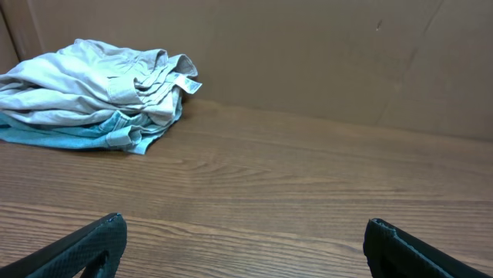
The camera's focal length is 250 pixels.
> What depth would a depth sensor at the camera report for the cloth at [91, 96], in m?
Around 0.373 m
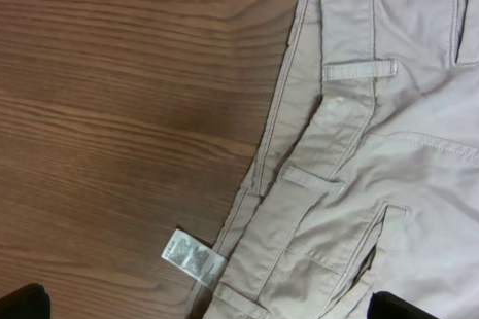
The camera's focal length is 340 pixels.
> What depth would a depth sensor at the camera report for the small white label at [186, 253], in m?
Around 0.333 m
